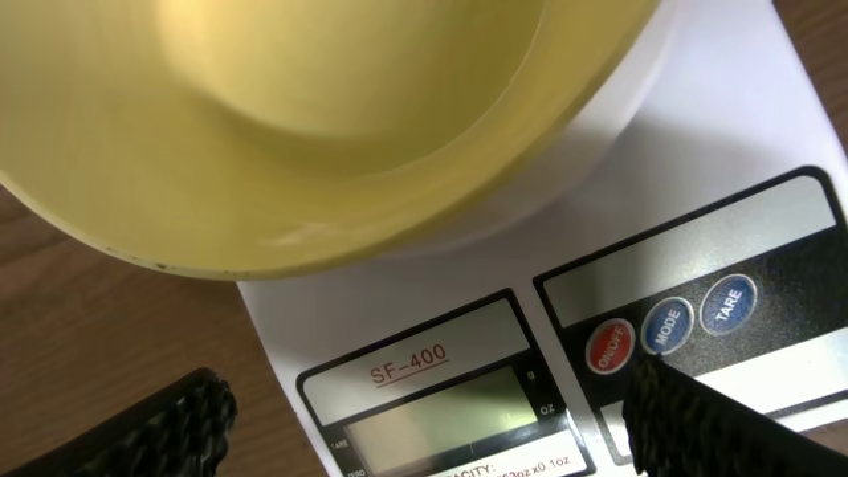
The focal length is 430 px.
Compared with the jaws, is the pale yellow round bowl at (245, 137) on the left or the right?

left

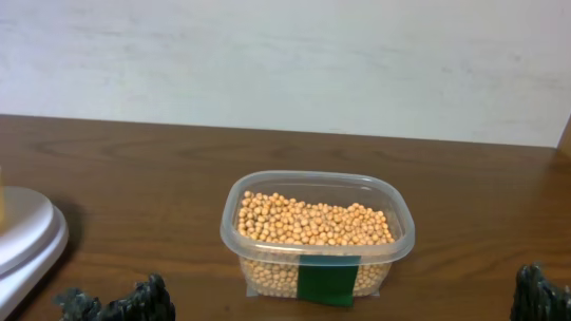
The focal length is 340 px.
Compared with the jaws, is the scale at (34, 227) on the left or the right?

left

